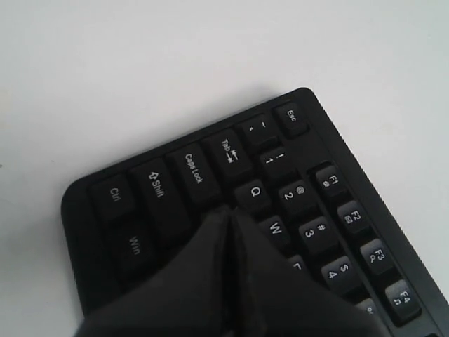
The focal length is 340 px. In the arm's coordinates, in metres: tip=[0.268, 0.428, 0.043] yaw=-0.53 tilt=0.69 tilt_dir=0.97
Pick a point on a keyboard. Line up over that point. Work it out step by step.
Keyboard: pixel (176, 175)
Spot straight below the gripper: (218, 258)
Gap right in the image ~ -0.023 m
Gap up in the image ~ 0.037 m
Image right, in the arm's axes = (cos(yaw), sin(yaw)) = (cos(-0.53), sin(-0.53)) = (0.863, -0.506)
Image up, in the arm's axes = (-sin(yaw), cos(yaw)) = (0.506, 0.863)
Move = gap right * image right + gap up * image up = -0.023 * (0.863, -0.506) + 0.037 * (0.506, 0.863) = (-0.001, 0.044) m
Goal = tip + move = (0.268, 0.428) + (-0.001, 0.044) = (0.267, 0.472) m
Length of the move = sqrt((-0.001)**2 + 0.044**2) = 0.044 m
Lined up to begin with (within 0.02 m)? 0.044 >= 0.02, so no
